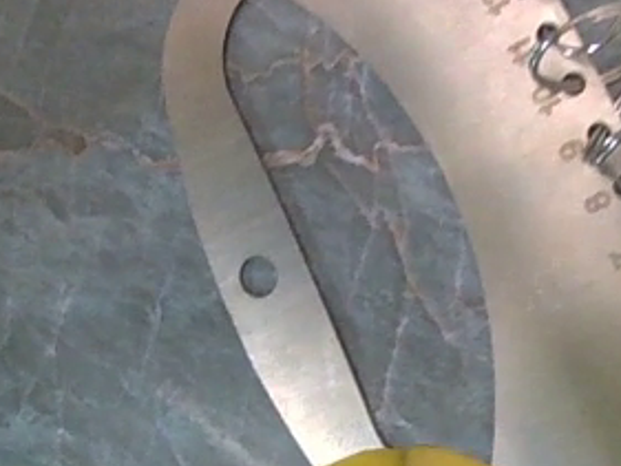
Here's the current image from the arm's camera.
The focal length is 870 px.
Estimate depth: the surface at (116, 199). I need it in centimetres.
18.5
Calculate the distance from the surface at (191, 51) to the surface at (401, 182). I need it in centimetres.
5.2
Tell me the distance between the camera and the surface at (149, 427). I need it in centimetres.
18.2
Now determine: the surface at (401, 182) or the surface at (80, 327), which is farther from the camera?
surface at (80, 327)
